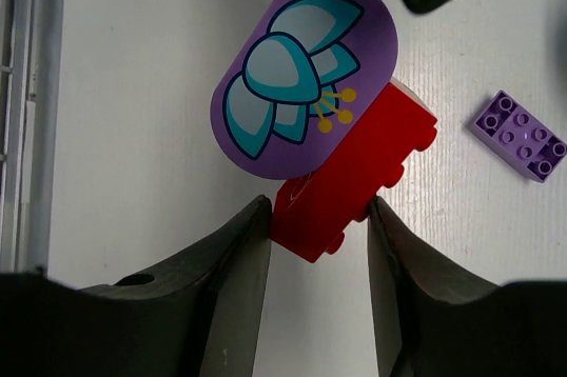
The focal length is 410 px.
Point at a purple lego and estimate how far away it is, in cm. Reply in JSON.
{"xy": [525, 143], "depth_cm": 28.1}
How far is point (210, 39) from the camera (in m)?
0.30
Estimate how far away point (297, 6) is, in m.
0.12
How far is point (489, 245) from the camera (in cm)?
29.7
